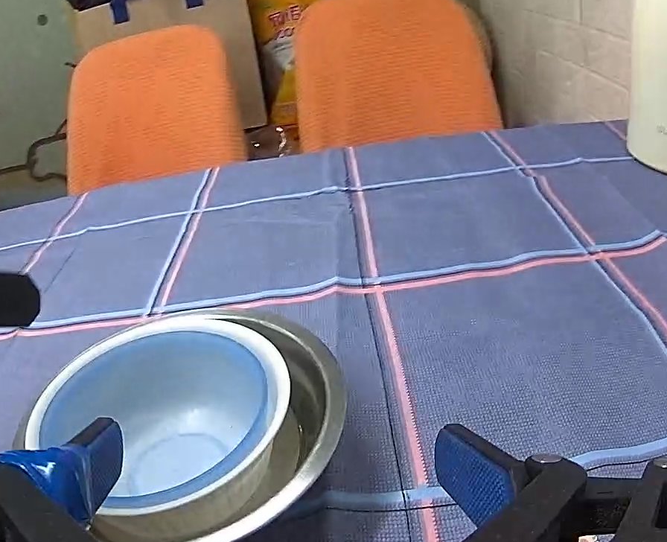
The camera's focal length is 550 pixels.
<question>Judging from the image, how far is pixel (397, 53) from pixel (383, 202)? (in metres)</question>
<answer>~0.62 meters</answer>
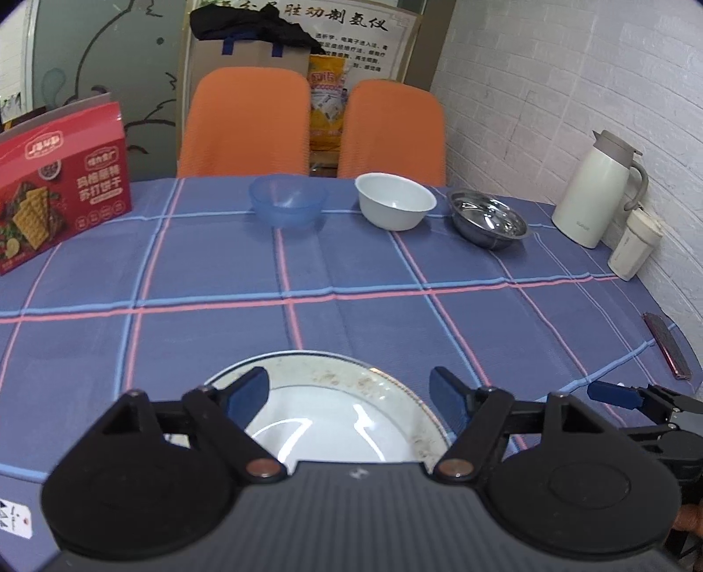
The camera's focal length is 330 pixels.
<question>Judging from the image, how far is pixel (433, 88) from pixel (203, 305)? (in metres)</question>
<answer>~1.42 meters</answer>
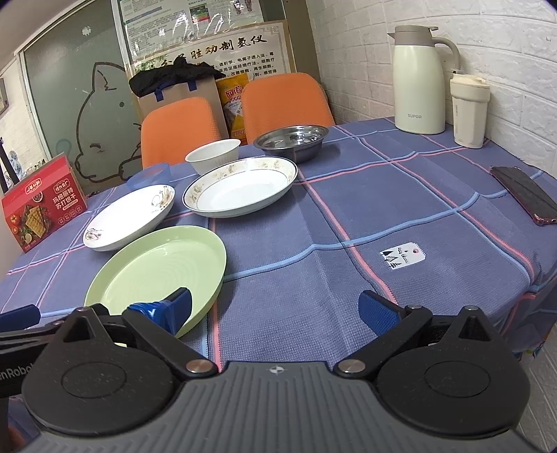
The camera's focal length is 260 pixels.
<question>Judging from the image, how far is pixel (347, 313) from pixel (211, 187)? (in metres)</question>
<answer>~0.31 meters</answer>
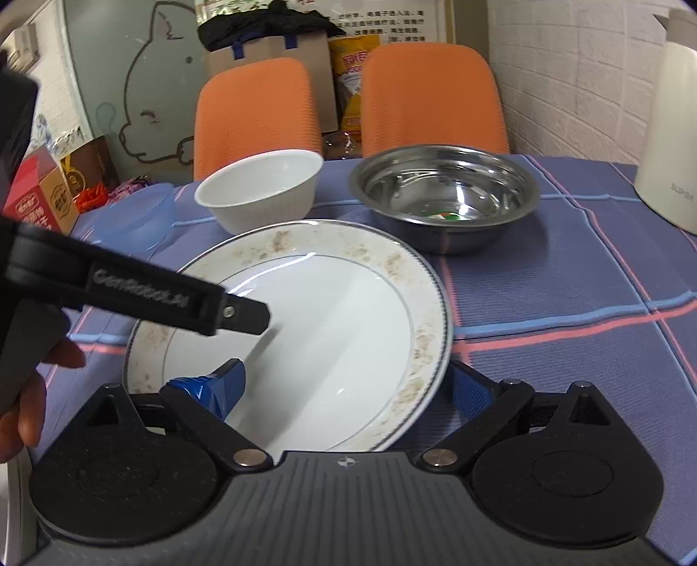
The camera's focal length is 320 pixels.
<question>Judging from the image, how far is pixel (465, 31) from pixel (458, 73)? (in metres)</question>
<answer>~0.50 meters</answer>
